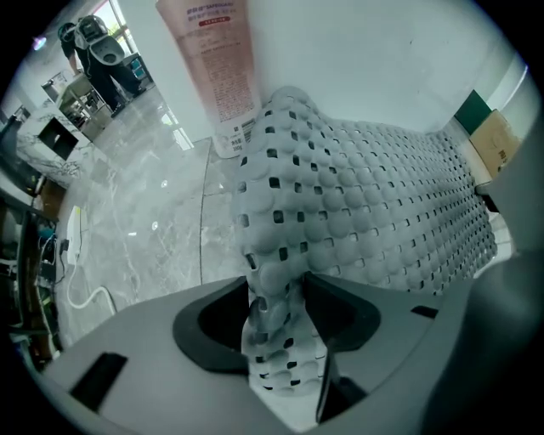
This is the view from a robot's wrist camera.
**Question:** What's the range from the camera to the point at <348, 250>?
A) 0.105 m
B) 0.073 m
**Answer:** A

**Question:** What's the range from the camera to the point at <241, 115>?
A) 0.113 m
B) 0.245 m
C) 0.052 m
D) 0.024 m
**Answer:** A

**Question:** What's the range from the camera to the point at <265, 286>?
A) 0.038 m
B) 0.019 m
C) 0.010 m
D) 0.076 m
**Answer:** D

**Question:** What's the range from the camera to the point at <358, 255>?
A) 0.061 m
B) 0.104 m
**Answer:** B

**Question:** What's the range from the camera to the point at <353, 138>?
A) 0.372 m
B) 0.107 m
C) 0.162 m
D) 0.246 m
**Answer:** C

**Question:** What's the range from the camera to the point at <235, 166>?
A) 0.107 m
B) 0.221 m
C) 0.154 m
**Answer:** C

